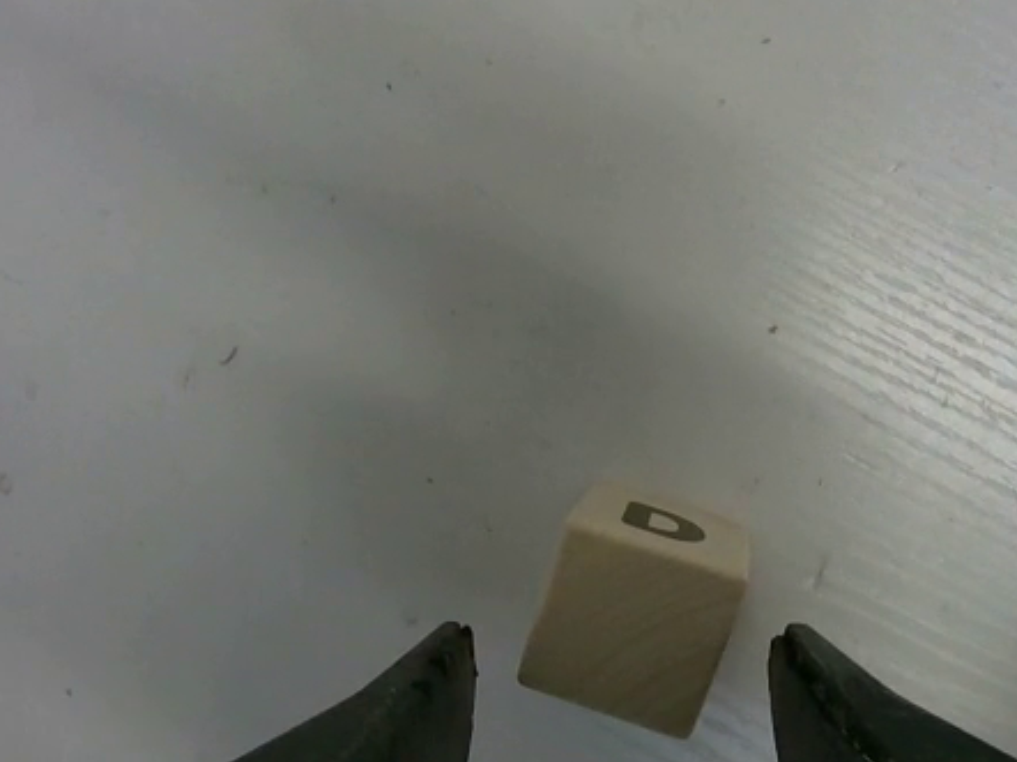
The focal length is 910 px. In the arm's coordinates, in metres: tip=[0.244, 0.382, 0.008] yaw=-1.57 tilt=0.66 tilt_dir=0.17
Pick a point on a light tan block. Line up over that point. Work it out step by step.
Light tan block: pixel (629, 638)
Spot straight below the gripper: (620, 643)
Offset right in the picture ~ 0.002 m
Offset up in the picture ~ 0.003 m
Picture right, in the arm's axes = (cos(yaw), sin(yaw)) = (cos(-1.57), sin(-1.57)) = (0.001, -1.000)
Picture up, in the arm's axes = (-sin(yaw), cos(yaw)) = (1.000, 0.001)
Move = offset right * picture right + offset up * picture up = 0.002 * (0.001, -1.000) + 0.003 * (1.000, 0.001) = (0.003, -0.002) m
New position = tip + move = (0.244, 0.382) + (0.003, -0.002) = (0.247, 0.380) m
Distance to move = sqrt(0.003**2 + (-0.002)**2) = 0.004 m
Lined up to begin with (within 0.02 m)? 0.004 < 0.02, so yes
